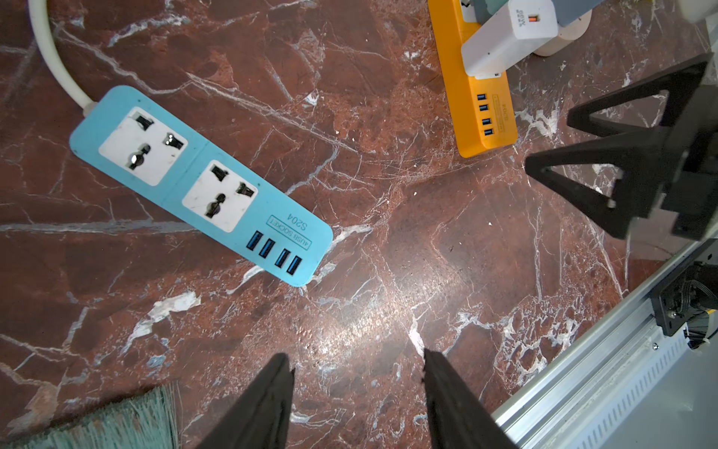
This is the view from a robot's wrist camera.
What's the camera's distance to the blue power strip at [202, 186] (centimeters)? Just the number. 16.1
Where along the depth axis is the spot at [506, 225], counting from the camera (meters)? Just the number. 0.284
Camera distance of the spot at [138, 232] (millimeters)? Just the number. 174
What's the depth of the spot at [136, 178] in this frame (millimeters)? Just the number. 150
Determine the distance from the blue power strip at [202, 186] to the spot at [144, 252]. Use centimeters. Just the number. 6.6
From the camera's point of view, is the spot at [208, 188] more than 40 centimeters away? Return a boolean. False
